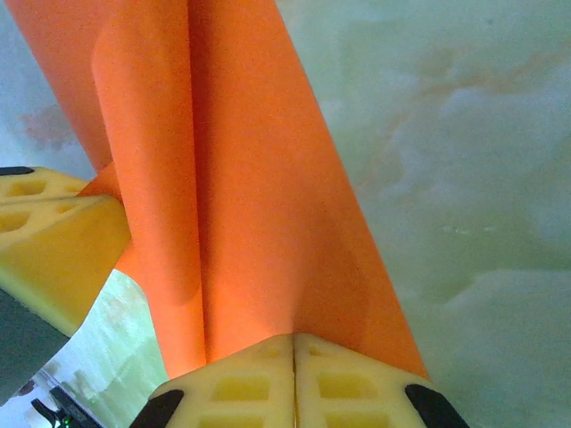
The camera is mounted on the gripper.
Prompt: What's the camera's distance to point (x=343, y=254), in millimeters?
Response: 71 mm

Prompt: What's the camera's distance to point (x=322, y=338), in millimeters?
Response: 86 mm

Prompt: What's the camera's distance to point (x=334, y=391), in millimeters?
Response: 72 mm

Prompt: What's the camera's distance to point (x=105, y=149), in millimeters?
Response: 118 mm

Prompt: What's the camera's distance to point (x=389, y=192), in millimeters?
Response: 61 mm

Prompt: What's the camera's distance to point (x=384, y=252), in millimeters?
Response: 66 mm

